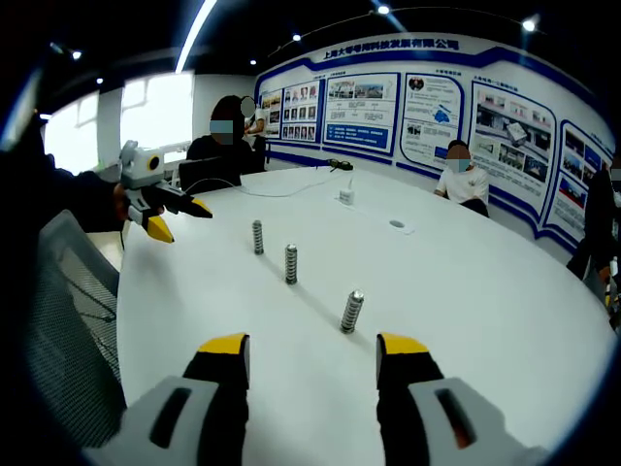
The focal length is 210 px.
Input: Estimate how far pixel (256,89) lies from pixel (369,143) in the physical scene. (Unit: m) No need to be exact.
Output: 3.5 m
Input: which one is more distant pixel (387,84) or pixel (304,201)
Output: pixel (387,84)
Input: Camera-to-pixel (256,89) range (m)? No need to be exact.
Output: 3.8 m
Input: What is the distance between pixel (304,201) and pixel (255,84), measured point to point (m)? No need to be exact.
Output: 5.1 m
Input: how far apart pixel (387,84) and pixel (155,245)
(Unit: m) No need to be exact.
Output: 2.6 m
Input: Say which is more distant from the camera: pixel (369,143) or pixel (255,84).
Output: pixel (255,84)
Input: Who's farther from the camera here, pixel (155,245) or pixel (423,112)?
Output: pixel (423,112)
